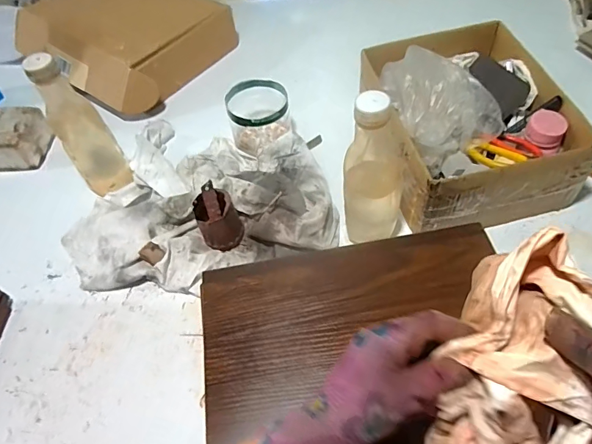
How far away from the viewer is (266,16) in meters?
1.114

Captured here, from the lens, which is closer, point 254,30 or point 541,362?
point 541,362

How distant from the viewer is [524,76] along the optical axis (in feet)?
2.273

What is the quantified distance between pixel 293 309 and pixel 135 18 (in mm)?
1008

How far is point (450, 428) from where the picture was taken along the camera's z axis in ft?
0.995

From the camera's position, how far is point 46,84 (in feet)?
2.051

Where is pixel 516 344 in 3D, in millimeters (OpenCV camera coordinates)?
(151, 84, 277)

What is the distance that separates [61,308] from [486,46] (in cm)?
81.7

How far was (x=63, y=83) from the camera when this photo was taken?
25.26 inches

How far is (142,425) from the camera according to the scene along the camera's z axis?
506 mm

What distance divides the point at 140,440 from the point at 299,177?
0.447 metres

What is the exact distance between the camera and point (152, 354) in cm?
56.4

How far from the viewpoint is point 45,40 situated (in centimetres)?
96.3

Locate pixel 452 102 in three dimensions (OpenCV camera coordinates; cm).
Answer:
(22.3, -16.5, 62.0)

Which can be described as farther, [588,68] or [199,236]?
[588,68]

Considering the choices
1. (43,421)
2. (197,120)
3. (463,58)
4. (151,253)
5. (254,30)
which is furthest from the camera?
(254,30)

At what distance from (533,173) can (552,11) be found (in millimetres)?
569

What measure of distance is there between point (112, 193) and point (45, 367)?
30.6 cm

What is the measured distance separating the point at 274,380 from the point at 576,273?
0.284 meters

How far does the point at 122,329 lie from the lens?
23.51 inches

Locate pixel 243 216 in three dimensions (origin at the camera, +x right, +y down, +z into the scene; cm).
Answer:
(-8.0, -0.4, 68.4)

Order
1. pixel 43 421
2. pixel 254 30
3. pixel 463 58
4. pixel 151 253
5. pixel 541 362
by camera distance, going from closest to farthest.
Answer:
pixel 541 362
pixel 43 421
pixel 151 253
pixel 463 58
pixel 254 30
